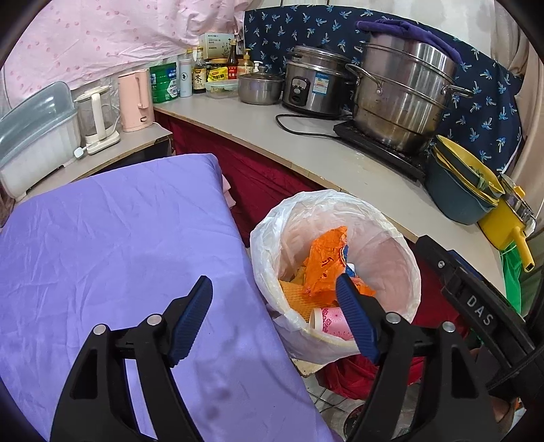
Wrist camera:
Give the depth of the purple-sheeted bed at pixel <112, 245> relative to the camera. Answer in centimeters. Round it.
26 cm
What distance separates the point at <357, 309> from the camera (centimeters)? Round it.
8 cm
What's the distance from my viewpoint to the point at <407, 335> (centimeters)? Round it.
6 cm
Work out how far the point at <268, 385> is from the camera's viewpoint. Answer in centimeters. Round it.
17 cm
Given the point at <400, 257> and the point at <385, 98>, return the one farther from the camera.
the point at <385, 98>
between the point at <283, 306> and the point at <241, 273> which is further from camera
the point at <241, 273>
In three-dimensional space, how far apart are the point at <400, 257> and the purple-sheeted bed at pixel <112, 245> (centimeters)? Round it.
47 cm
